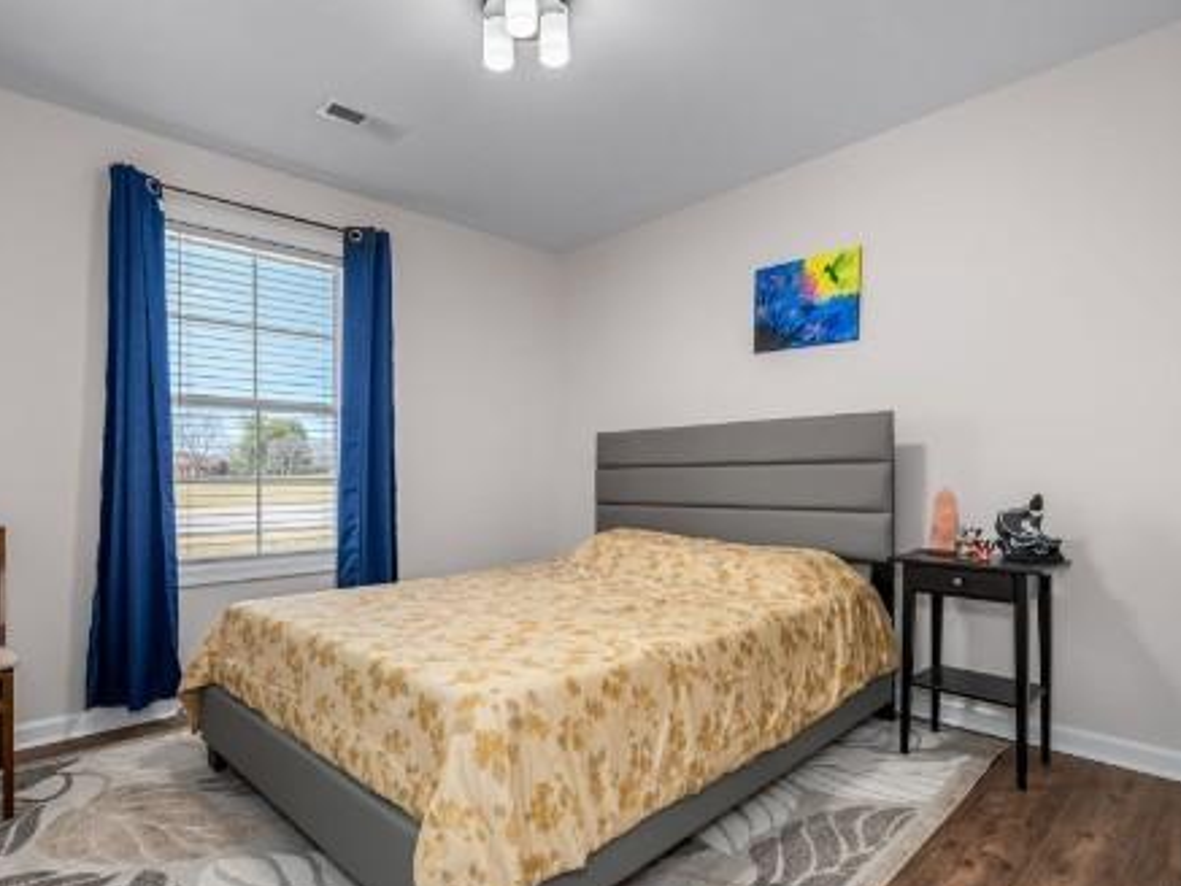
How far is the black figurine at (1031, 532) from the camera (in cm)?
266.8
